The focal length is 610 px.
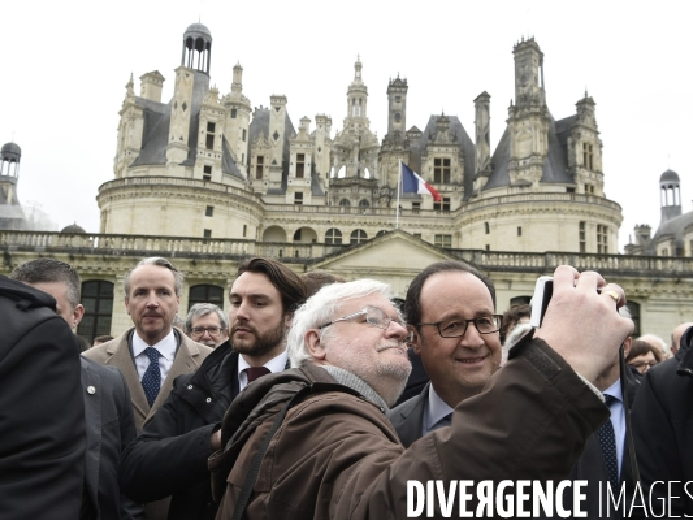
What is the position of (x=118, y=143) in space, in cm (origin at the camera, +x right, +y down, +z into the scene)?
(-1496, -766, 4018)

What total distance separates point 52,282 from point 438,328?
7.85 feet

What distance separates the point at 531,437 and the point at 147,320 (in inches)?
157

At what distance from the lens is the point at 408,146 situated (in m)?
47.7

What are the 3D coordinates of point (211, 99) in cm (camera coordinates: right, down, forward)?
(-827, -983, 3731)

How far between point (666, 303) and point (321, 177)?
92.0 ft

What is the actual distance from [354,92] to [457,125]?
1004 inches

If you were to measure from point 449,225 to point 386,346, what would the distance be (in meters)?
39.0

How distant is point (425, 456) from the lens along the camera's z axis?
4.17 ft

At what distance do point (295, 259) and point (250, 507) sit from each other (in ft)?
79.5

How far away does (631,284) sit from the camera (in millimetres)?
25879

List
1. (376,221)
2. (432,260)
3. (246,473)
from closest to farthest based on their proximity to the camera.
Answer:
(246,473) → (432,260) → (376,221)

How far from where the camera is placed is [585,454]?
7.22 feet

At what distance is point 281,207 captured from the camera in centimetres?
4116

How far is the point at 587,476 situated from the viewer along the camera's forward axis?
2127mm

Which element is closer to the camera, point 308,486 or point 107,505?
point 308,486

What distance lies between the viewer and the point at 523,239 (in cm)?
3340

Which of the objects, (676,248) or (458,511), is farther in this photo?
(676,248)

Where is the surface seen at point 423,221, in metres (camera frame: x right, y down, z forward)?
(5.14, -2.57, 40.65)

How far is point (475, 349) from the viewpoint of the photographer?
8.92 feet

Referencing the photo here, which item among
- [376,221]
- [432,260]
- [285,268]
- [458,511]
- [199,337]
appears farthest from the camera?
[376,221]

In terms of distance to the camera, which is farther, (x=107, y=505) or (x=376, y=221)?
(x=376, y=221)

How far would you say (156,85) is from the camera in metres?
43.6
